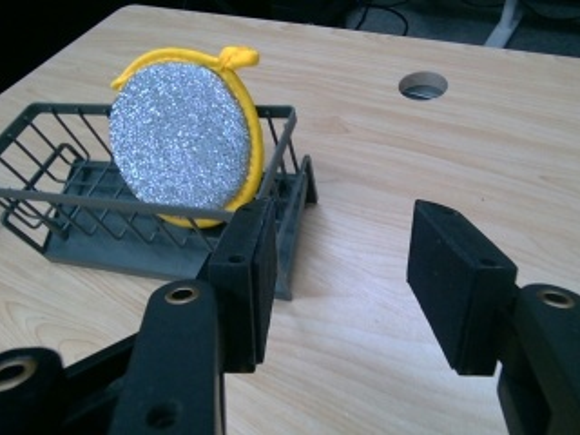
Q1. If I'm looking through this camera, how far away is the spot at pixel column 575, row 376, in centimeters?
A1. 5.1 cm.

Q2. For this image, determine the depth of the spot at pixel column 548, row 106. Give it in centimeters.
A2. 35.5 cm.

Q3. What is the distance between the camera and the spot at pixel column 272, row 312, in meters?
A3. 0.288 m.

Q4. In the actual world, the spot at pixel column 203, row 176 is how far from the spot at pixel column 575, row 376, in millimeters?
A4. 235 mm.

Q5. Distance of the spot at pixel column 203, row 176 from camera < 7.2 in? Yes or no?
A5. No.

